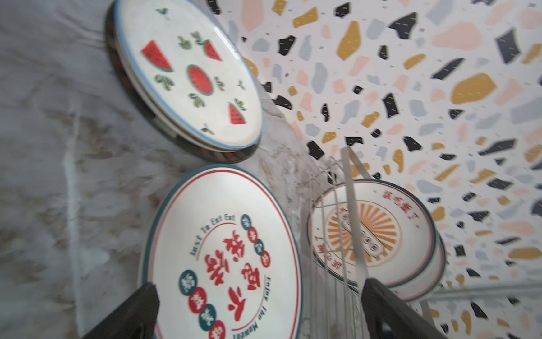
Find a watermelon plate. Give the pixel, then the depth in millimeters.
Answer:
(191,72), 257 millimeters

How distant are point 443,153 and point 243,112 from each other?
49.2cm

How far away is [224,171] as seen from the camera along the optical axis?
231 mm

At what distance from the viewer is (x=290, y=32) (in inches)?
17.67

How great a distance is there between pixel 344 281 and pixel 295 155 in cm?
25.7

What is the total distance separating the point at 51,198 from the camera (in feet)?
0.46

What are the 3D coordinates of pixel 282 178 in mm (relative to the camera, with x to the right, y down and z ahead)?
(20, 17, 397)

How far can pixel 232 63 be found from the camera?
340 mm

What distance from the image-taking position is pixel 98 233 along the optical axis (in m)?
0.15

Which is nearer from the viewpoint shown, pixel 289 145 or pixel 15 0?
pixel 15 0

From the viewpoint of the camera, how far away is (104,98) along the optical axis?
192 mm

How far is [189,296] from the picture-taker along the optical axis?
6.56 inches

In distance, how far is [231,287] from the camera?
20.2 cm

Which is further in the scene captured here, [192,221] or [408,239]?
[408,239]

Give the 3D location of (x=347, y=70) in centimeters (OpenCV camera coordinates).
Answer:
(16.3, -19.8, 46.6)

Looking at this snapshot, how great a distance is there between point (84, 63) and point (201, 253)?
20.1 centimetres

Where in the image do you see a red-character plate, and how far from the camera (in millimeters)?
(223,256), 206 millimeters

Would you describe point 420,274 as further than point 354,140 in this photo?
No

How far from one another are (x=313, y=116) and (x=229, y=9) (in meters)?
0.29
